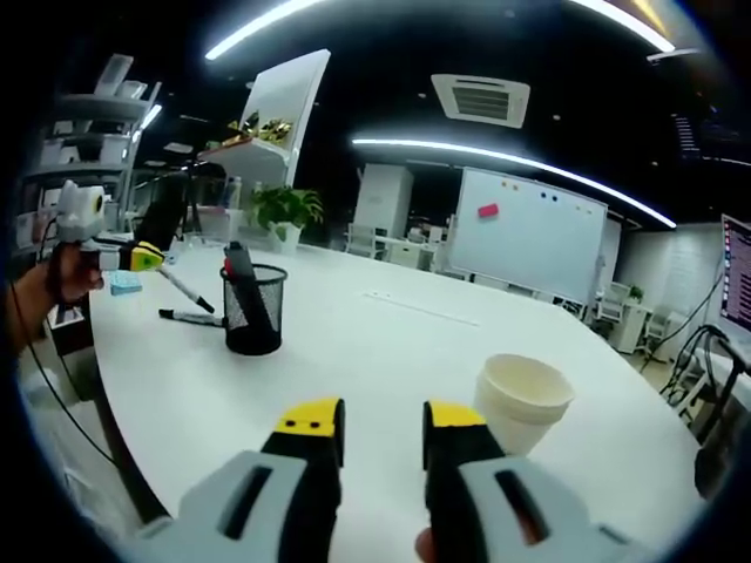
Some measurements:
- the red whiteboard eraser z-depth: 122.4 cm
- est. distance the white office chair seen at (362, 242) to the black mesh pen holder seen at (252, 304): 343.7 cm
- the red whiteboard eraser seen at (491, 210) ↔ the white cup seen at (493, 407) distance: 129.6 cm
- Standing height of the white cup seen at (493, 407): 10.0 cm
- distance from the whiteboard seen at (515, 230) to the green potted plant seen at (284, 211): 114.3 cm
